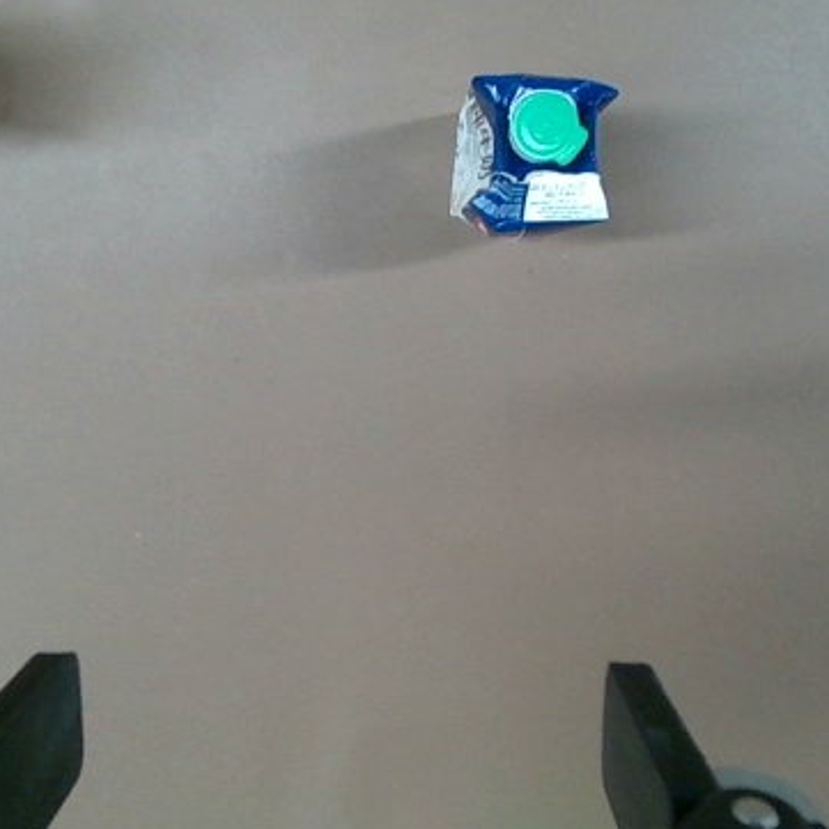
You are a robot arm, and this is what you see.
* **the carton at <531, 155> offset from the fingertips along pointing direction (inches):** 9.9
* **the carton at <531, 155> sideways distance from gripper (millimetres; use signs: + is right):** 69
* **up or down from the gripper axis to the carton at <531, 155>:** up
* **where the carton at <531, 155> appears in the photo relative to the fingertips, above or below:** above
